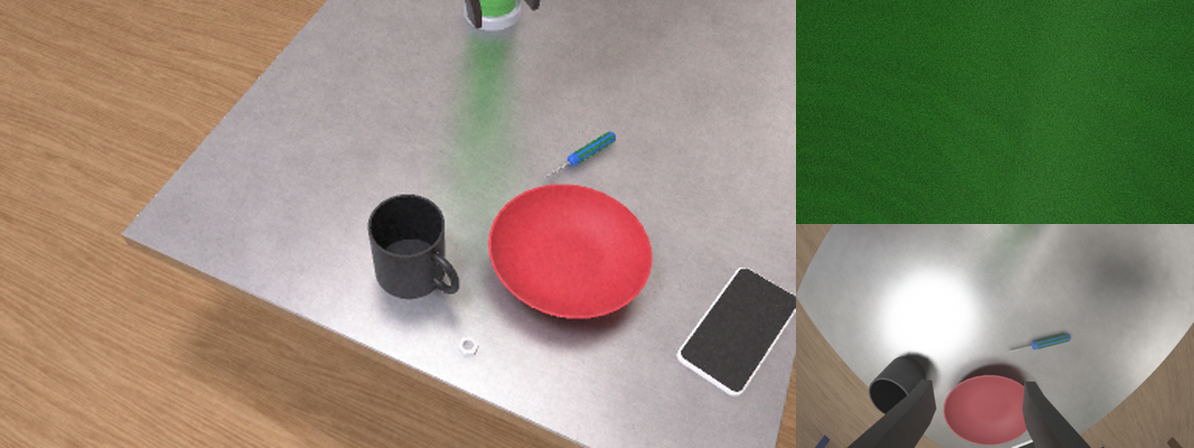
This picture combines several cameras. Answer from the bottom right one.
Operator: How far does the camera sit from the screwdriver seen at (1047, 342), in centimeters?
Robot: 34.7 centimeters
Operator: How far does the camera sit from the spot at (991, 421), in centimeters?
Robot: 41.1 centimeters
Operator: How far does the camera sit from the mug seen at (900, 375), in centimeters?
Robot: 29.9 centimeters
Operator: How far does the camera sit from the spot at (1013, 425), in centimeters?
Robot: 40.0 centimeters
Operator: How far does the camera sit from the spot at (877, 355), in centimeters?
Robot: 35.9 centimeters
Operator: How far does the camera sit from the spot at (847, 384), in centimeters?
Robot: 116.1 centimeters
